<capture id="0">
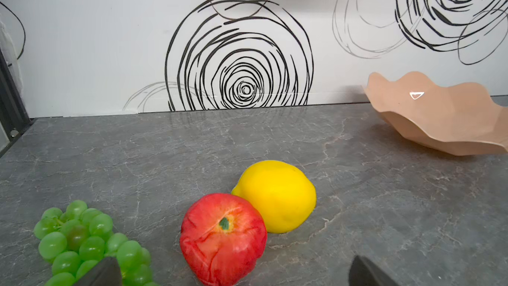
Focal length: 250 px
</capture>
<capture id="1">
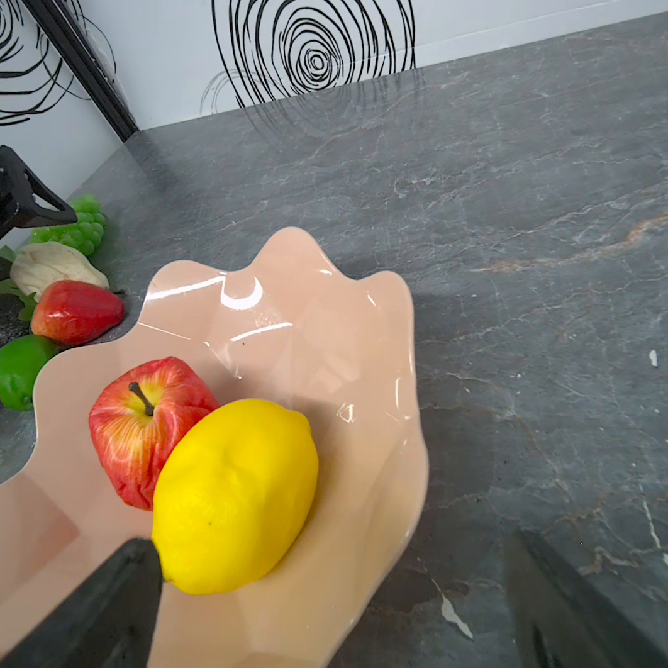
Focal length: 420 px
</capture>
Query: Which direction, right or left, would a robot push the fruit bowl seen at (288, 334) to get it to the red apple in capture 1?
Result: left
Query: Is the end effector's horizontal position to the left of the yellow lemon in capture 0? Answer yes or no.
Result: Yes.
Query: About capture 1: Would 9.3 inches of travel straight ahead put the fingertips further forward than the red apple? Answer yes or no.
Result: Yes.
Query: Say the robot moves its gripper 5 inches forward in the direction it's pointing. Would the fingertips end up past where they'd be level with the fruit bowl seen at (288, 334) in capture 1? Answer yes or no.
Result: No.
